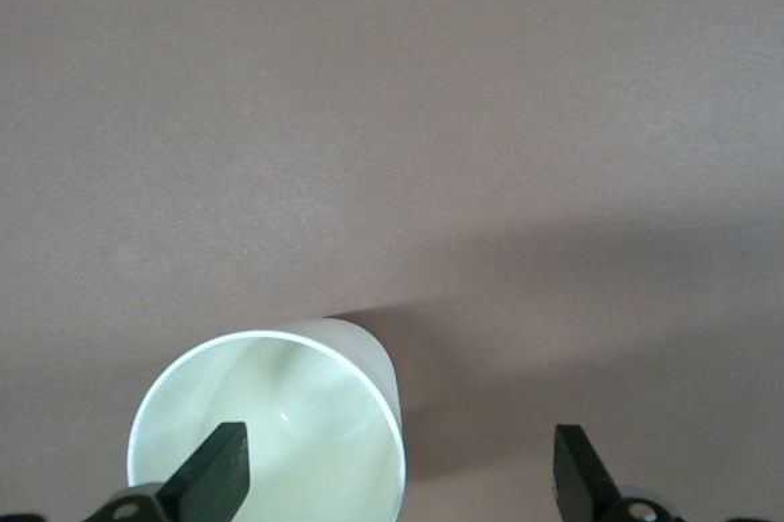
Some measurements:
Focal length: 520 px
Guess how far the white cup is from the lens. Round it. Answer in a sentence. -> The camera is 22 centimetres from the white cup.
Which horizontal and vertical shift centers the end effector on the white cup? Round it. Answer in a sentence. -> 4 centimetres left and 0 centimetres up should do it.
